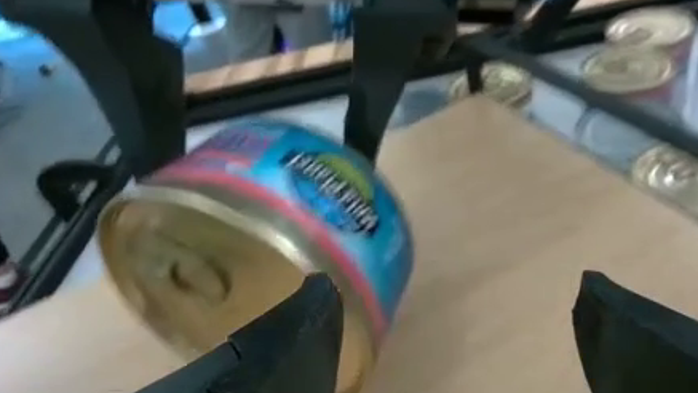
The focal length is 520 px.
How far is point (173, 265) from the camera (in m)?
0.130
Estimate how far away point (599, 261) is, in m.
0.183
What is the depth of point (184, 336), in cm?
15.2
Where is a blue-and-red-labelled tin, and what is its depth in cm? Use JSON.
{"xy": [270, 208], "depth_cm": 11.5}
